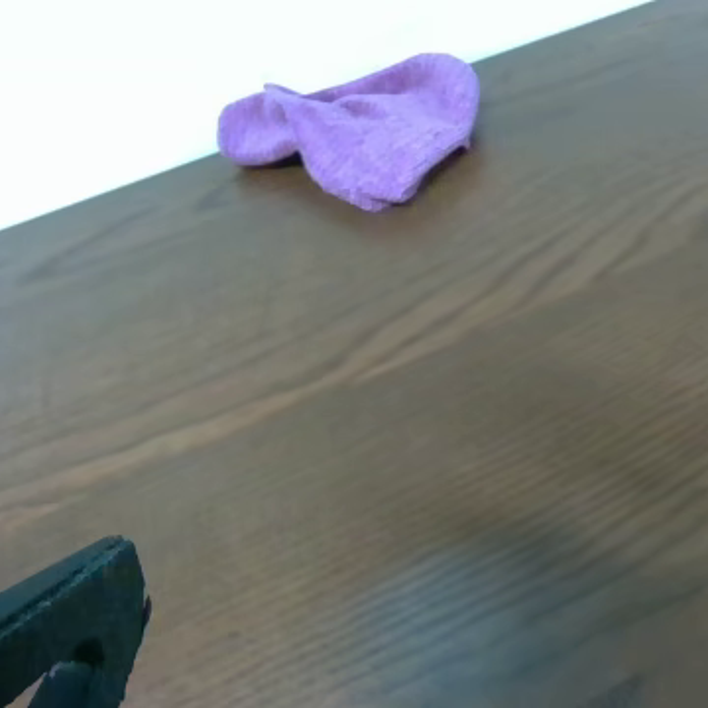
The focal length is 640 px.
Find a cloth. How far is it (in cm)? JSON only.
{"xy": [372, 130], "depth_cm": 44.8}
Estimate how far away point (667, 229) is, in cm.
36.7
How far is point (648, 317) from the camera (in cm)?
32.0
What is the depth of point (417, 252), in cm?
39.6
